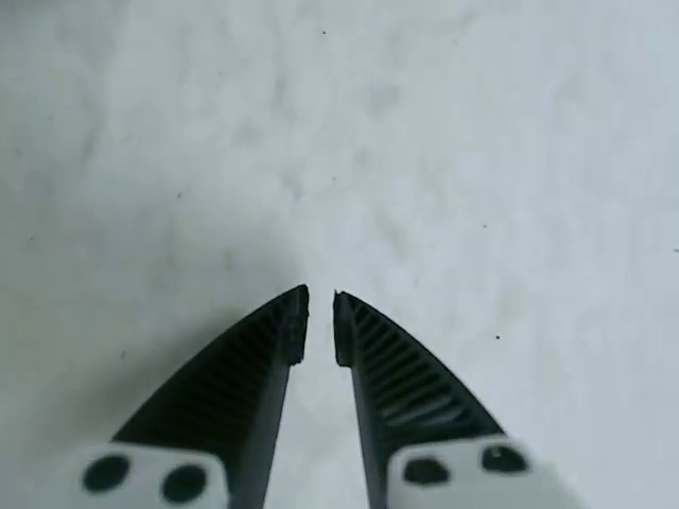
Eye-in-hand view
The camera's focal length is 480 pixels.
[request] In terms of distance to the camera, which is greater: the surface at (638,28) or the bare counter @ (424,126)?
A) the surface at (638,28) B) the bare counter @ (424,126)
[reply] A)
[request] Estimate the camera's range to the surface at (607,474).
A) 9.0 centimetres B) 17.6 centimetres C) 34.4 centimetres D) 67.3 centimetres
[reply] B)
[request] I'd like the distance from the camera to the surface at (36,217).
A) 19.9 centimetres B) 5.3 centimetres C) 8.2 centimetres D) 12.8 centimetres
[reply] D)
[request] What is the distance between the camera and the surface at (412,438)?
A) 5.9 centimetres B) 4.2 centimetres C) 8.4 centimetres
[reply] C)
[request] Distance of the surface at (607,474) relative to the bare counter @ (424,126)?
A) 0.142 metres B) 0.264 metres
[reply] A)
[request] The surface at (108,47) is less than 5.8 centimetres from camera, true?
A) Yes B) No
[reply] B)
